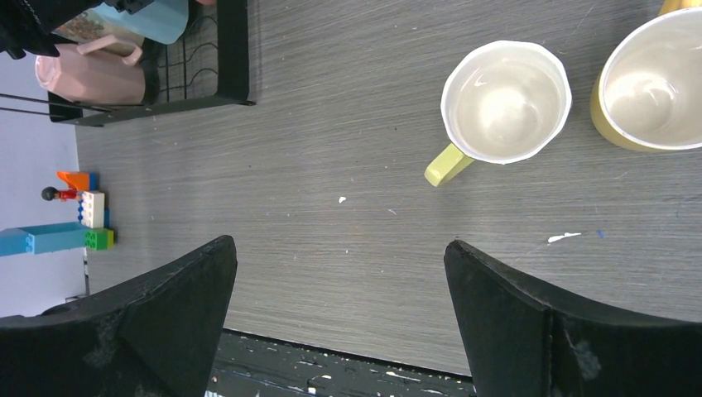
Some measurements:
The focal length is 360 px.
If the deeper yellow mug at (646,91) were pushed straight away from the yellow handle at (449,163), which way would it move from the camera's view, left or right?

right

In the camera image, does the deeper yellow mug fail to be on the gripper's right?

no

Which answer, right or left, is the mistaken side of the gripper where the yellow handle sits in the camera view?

left

